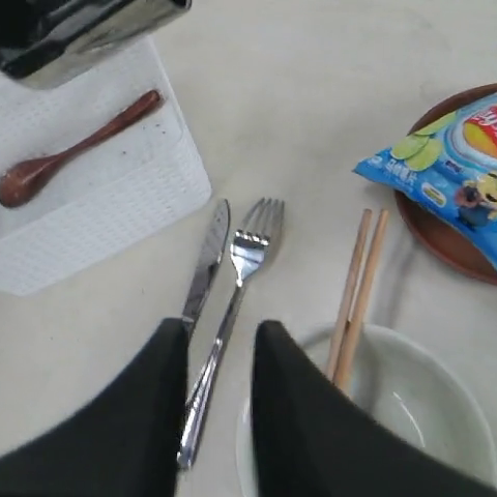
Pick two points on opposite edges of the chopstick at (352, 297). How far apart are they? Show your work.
Physical span ≈ 1.3 cm
Edge pixels: (343, 295), (367, 301)
Apparent span = √((367 − 343)² + (301 − 295)²) = 25 px
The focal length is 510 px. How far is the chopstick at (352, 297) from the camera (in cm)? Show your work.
Depth = focal length × physical span / apparent span = 510 × 1.3 / 25 = 26.5 cm
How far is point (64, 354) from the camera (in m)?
0.40
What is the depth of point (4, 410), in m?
0.40
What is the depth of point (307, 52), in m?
0.45
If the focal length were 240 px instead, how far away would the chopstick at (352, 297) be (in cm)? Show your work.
Depth = focal length × physical span / apparent span = 240 × 1.3 / 25 = 12.5 cm
